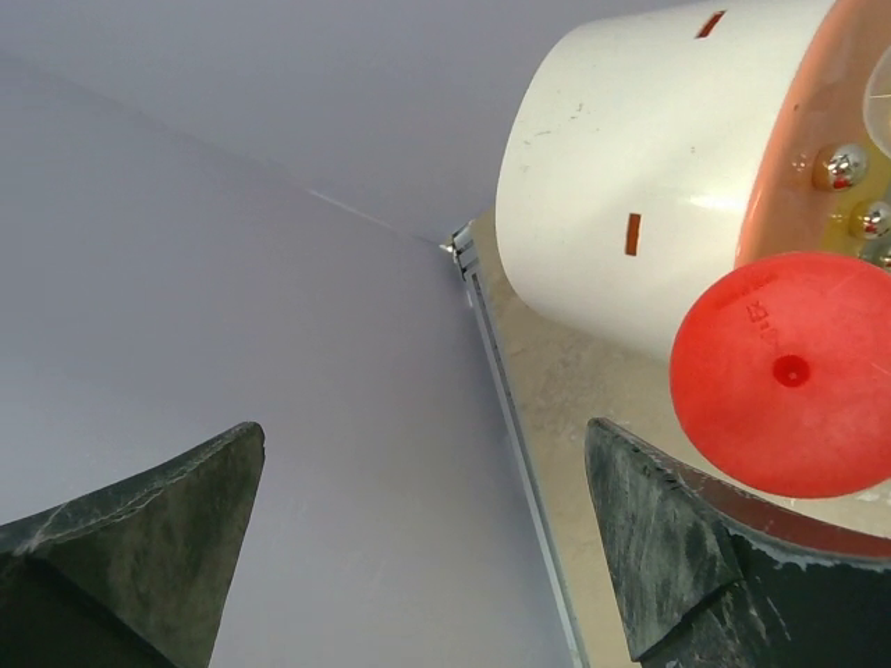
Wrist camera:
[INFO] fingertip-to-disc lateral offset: right by 11.1 cm
